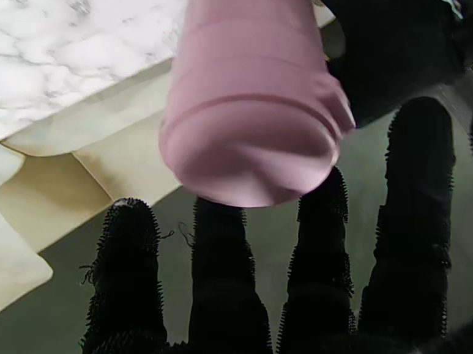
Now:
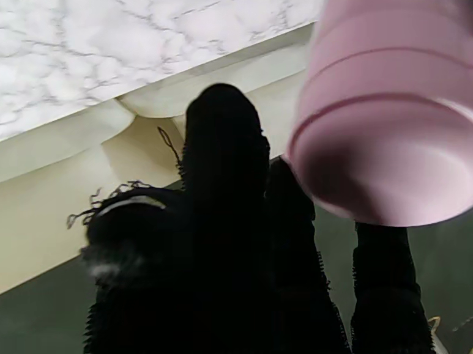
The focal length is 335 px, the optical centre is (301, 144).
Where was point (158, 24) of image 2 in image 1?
[32, 60]
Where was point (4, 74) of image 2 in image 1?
out of view
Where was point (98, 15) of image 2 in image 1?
out of view
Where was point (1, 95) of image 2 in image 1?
out of view
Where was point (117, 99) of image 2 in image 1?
out of view
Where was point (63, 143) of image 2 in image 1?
out of view
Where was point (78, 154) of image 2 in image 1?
out of view
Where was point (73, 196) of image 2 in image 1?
out of view
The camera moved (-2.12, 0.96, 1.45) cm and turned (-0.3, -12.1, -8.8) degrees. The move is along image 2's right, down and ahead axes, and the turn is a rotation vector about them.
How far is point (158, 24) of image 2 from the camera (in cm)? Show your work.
In image 1: (32, 60)
Lens distortion: small
With the camera's turn undone = (32, 60) rotated by (0.3, 12.1, 8.8) degrees = (146, 38)
Disparity in y = 38 - 24 = 14 px
Pixels from centre = 38 - 144 = -106 px
Depth = (focal length × move down - pixels from centre × move ahead) / disparity = (335 × 0.96 - (-106) × 1.45) / 14 = (321.6 - (-153.7)) / 14 = 475.3 / 14 = 34.0 cm
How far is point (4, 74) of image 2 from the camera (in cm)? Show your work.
In image 1: out of view, so can't triangulate
Estimated depth ≈ 29.1 cm
